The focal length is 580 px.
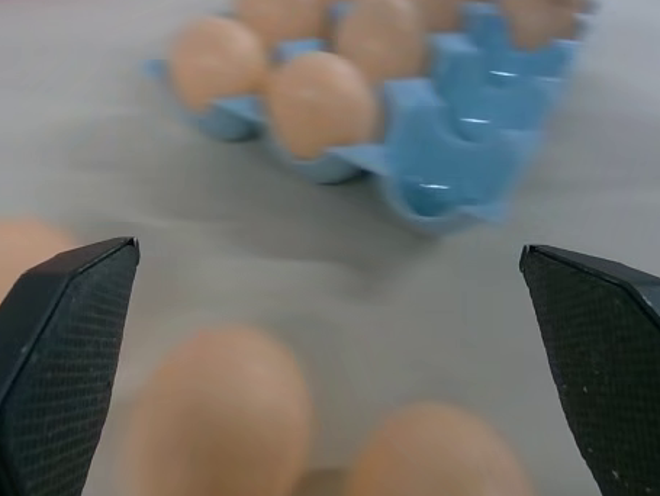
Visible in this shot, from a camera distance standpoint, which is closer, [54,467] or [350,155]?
[54,467]

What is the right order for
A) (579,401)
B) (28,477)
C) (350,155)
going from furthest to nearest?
(350,155) → (579,401) → (28,477)

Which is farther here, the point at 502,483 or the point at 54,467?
the point at 502,483

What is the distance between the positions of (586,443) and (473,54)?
186 mm

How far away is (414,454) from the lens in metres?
0.114

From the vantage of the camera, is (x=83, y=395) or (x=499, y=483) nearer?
(x=83, y=395)

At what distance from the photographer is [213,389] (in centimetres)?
11.2

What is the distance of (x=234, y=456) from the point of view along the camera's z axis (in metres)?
0.108

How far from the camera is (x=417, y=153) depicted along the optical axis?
206 millimetres

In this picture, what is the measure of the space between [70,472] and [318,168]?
0.475 feet

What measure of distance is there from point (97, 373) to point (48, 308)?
1.7 centimetres

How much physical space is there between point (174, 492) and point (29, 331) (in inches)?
2.17

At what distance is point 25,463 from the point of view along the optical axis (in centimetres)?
6.0

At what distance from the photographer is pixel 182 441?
108mm

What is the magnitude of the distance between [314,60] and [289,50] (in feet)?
0.137

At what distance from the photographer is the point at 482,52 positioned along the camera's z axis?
0.263 meters

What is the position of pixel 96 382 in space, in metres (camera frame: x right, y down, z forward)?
(-0.033, 0.019, 0.080)

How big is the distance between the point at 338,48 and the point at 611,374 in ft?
0.629

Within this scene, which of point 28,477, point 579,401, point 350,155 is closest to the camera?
point 28,477

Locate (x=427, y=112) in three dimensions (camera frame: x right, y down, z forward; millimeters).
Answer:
(35, -49, 207)

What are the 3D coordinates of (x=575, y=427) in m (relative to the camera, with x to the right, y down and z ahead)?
(0.037, 0.027, 0.090)

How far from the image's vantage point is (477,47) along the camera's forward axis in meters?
0.262

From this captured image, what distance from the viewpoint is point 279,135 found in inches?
7.99
